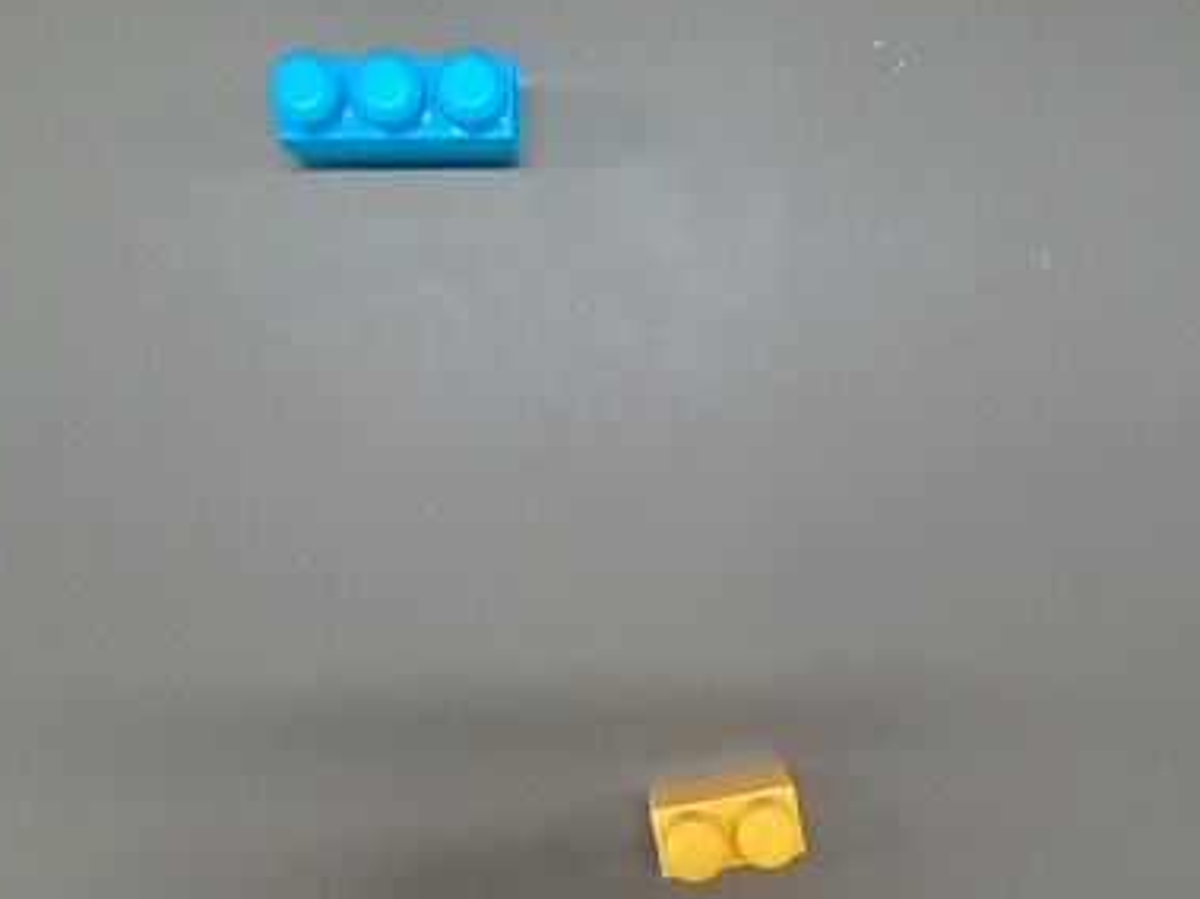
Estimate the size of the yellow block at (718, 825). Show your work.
True size ≈ 6.0 cm
Edges: (657, 837), (800, 810)
Apparent size = √((800 − 657)² + (837 − 810)²) = 146 px
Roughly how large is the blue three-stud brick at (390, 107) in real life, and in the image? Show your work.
True size ≈ 9.2 cm
Edges: (273, 107), (514, 107)
Apparent size = 514 − 273 = 241 px
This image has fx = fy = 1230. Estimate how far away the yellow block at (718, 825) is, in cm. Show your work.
Depth = focal length × true size ÷ apparent size = 1230 × 6.0 ÷ 146 = 50.5 cm
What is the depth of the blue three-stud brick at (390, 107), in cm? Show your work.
Depth = focal length × true size ÷ apparent size = 1230 × 9.2 ÷ 241 = 47.0 cm
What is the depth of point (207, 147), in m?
0.514
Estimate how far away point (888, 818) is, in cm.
55.7
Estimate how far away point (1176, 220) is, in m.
0.517
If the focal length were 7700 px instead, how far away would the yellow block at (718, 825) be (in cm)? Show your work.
Depth = focal length × true size ÷ apparent size = 7700 × 6.0 ÷ 146 = 316.4 cm
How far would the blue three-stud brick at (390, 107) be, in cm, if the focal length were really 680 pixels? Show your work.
Depth = focal length × true size ÷ apparent size = 680 × 9.2 ÷ 241 = 26.0 cm
